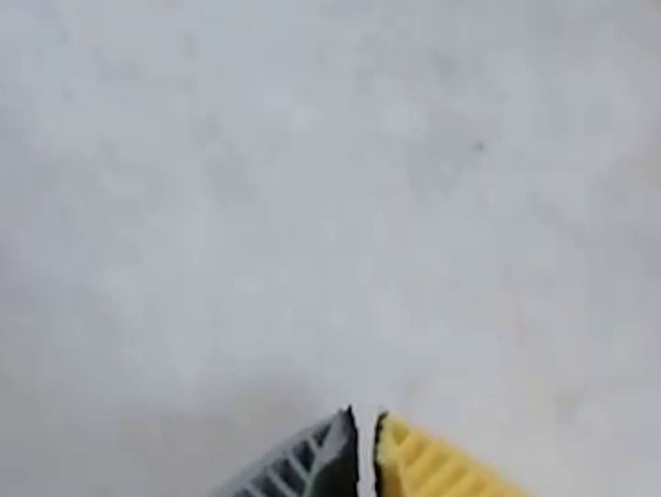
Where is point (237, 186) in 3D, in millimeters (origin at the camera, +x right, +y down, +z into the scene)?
(-18, -12, 165)

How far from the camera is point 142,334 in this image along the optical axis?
6.42 inches

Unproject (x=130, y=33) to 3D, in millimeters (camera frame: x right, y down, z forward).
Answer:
(-40, -43, 174)

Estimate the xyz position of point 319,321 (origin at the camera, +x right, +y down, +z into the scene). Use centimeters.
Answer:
(-0.2, 1.4, 15.7)

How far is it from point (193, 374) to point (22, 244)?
4.4 cm

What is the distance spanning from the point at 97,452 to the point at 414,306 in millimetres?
67

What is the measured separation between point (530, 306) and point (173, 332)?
6.9 cm

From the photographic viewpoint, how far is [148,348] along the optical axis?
0.162 metres

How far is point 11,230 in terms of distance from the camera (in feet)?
0.561

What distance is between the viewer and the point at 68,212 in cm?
17.0

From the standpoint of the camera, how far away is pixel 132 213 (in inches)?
6.60

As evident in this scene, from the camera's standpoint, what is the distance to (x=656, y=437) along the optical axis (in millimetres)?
143

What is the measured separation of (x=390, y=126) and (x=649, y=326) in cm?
6.2

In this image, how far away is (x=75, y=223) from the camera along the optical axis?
0.555 ft

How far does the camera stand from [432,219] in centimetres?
15.7

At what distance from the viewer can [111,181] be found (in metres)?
0.169

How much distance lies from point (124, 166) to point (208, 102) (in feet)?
0.069

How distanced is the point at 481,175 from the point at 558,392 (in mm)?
44
